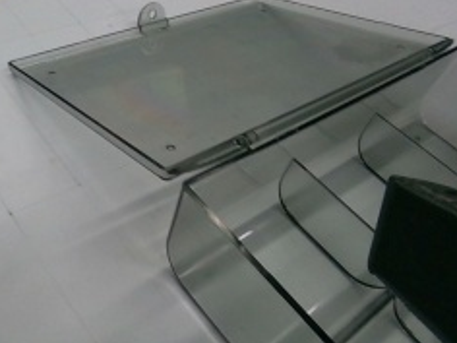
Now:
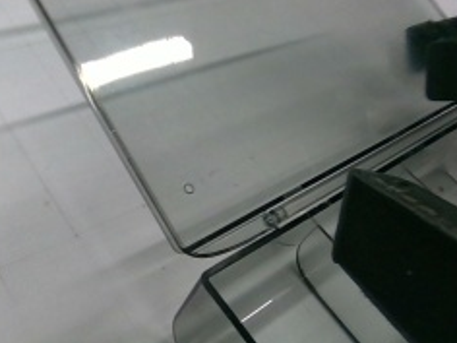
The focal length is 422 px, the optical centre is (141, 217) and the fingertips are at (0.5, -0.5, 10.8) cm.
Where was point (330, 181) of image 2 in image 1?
[298, 115]
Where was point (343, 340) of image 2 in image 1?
[326, 263]
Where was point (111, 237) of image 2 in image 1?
[111, 185]
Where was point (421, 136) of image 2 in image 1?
[382, 76]
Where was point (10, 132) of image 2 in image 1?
[19, 107]
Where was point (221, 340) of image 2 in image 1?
[218, 256]
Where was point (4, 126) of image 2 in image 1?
[13, 102]
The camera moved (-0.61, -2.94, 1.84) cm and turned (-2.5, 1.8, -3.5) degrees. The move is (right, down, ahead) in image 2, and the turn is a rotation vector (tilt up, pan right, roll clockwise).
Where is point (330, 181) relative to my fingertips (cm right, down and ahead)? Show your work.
Same point in image 1: (298, 115)
Lens distortion: small
Corrected for the turn = (298, 115) rotated by (2.5, -1.8, 3.5) degrees = (291, 106)
Disparity in y = 106 - 181 = -75 px
Pixels from centre = 106 - 217 = -111 px
Depth = (focal length * move down - pixels from centre * move ahead) / disparity = (422 * (-2.94) - (-111) * 1.84) / (-75) = (-1240.68 - (-204.24)) / (-75) = -1036.44 / (-75) = 13.8 cm
Right of the camera = (x - centre x) * depth / focal length = (330 - 141) * 13.8 / 422 = 6.2 cm
Down from the camera = (y - centre y) * depth / focal length = (181 - 217) * 13.8 / 422 = -1.2 cm
From the fingertips = (right, down, depth) - fingertips = (6.2, -1.2, 13.8) - (0.5, -0.5, 10.8) = (5.7, -0.7, 3.0) cm
Between the fingers? no
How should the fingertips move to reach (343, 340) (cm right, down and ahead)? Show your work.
Same point in image 1: (326, 263)
Lens distortion: small
Corrected for the turn = (326, 263) rotated by (2.5, -1.8, 3.5) degrees = (307, 255)
Disparity in y = 255 - 340 = -85 px
Pixels from centre = 255 - 217 = 38 px
Depth = (focal length * move down - pixels from centre * move ahead) / disparity = (422 * (-2.94) - 38 * 1.84) / (-85) = (-1240.68 - 69.92) / (-85) = -1310.6 / (-85) = 15.4 cm
Right of the camera = (x - centre x) * depth / focal length = (343 - 141) * 15.4 / 422 = 7.4 cm
Down from the camera = (y - centre y) * depth / focal length = (340 - 217) * 15.4 / 422 = 4.5 cm
From the fingertips = (right, down, depth) - fingertips = (7.4, 4.5, 15.4) - (0.5, -0.5, 10.8) = (6.9, 5.0, 4.6) cm
Between the fingers? no
